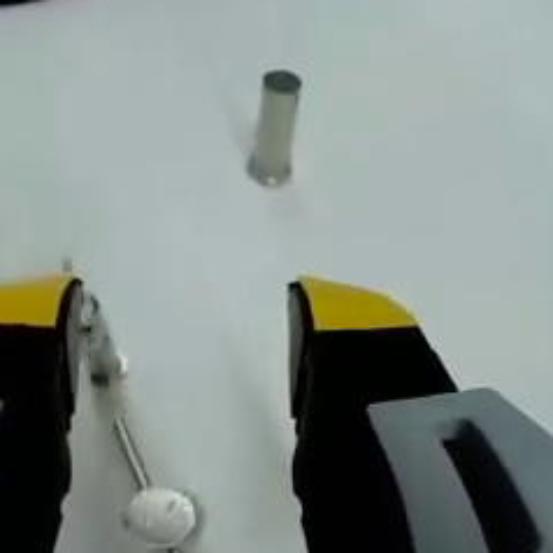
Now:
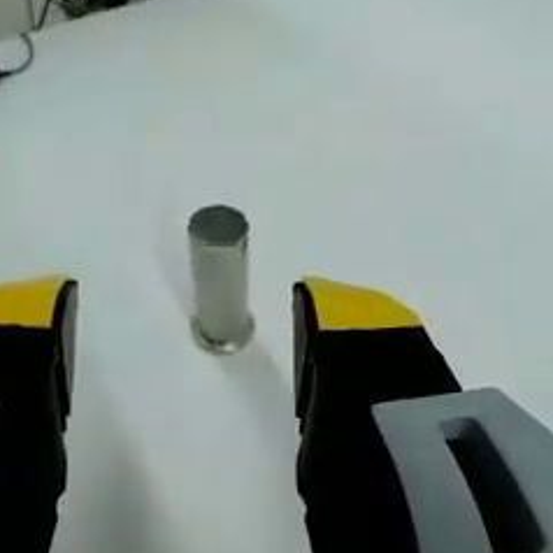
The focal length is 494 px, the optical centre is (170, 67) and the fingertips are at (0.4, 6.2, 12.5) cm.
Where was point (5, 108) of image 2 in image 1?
[91, 7]
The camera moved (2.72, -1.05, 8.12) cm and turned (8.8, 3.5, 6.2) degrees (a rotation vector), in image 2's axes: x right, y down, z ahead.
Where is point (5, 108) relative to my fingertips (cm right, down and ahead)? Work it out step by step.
In image 1: (91, 7)
Lens distortion: too large to triangulate
Depth ~ 35.1 cm
Right of the camera ~ -12.2 cm
Down from the camera ~ 3.0 cm
From the fingertips = (right, down, depth) - fingertips = (-12.2, 3.0, 35.1) - (0.4, 6.2, 12.5) = (-12.6, -3.2, 22.6) cm
Would closing now pinch that exact spot? no
